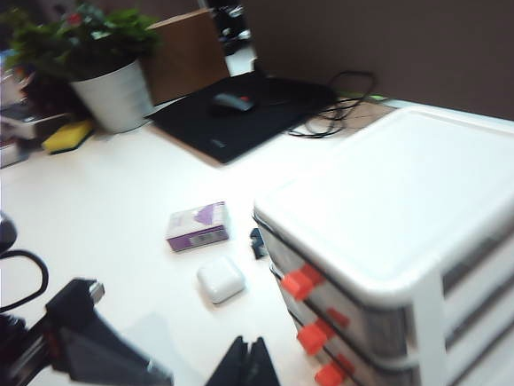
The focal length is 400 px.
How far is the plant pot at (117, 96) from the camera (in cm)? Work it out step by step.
Actual span ≈ 13.3 cm
Edge pixels: (90, 109), (147, 90)
Apparent span = √((147 - 90)² + (109 - 90)²) = 60 px
Depth = focal length × actual span / apparent span = 400 × 13.3 / 60 = 88.7 cm
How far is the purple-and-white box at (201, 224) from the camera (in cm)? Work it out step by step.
Actual span ≈ 7.5 cm
Edge pixels: (167, 234), (225, 219)
Apparent span = √((225 - 167)² + (234 - 219)²) = 60 px
Depth = focal length × actual span / apparent span = 400 × 7.5 / 60 = 50.0 cm
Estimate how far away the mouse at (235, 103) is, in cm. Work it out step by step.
Actual span ≈ 9.2 cm
Edge pixels: (211, 103), (254, 103)
Apparent span = 254 - 211 = 43 px
Depth = focal length × actual span / apparent span = 400 × 9.2 / 43 = 85.6 cm
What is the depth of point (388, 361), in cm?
21.8
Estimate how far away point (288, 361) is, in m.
0.35
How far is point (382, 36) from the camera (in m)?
0.64
